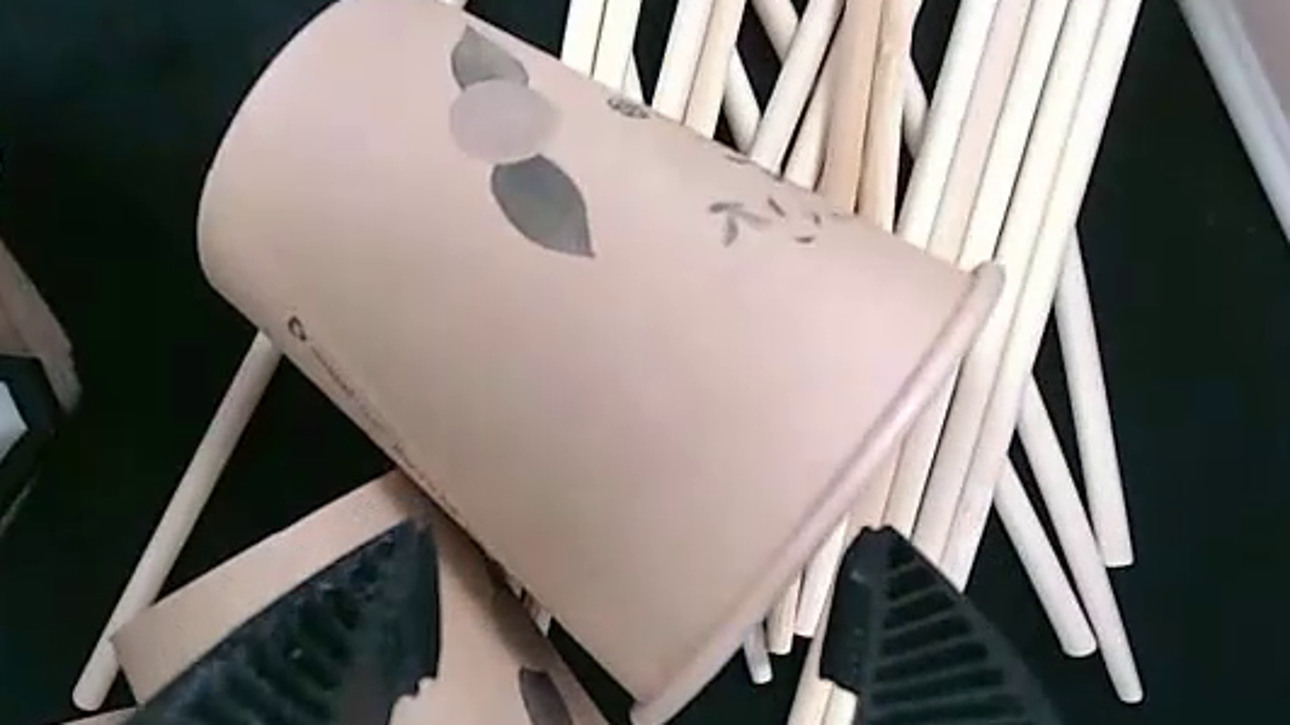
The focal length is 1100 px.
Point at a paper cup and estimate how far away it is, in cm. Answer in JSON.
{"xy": [573, 333], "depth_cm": 12.3}
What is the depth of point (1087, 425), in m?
0.19
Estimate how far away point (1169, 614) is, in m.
0.20
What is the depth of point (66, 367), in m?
0.19
